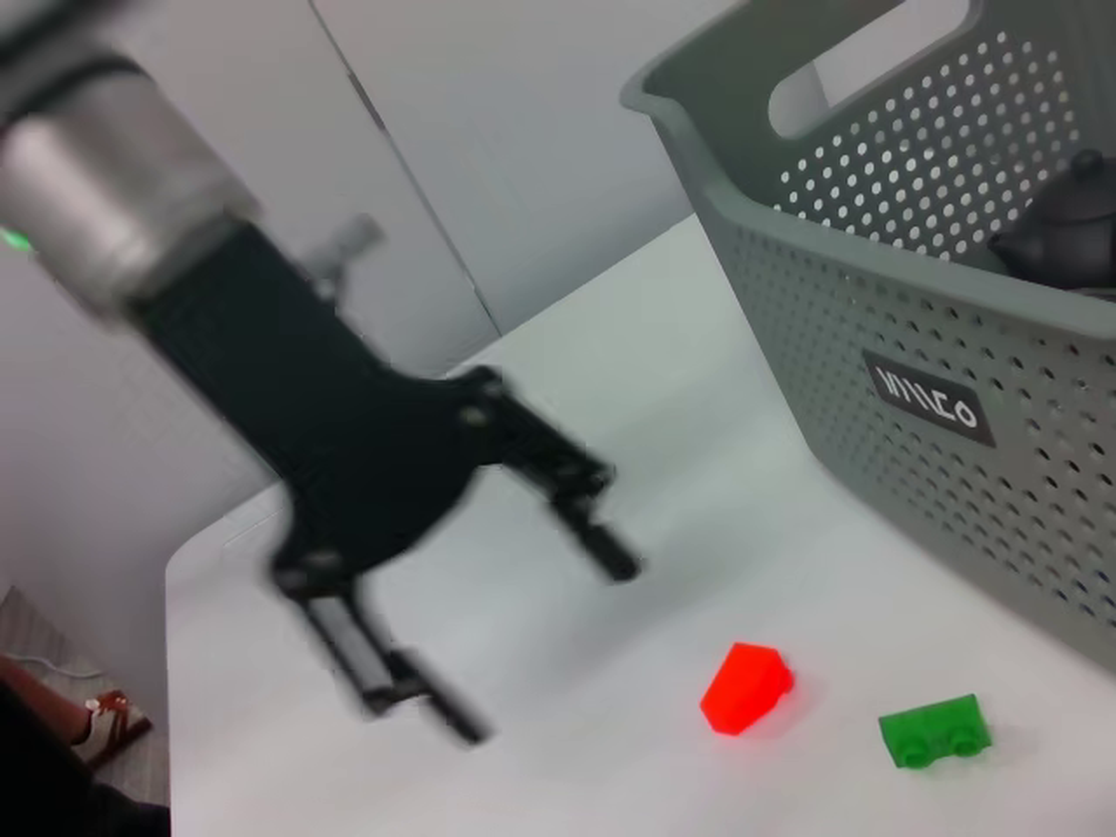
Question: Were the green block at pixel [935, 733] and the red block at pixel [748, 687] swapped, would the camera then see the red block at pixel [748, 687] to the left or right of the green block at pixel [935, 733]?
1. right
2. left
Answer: 1. right

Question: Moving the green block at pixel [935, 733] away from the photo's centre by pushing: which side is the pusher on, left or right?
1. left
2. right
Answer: 1. left

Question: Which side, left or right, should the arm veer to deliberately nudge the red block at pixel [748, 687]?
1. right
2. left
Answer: 1. right

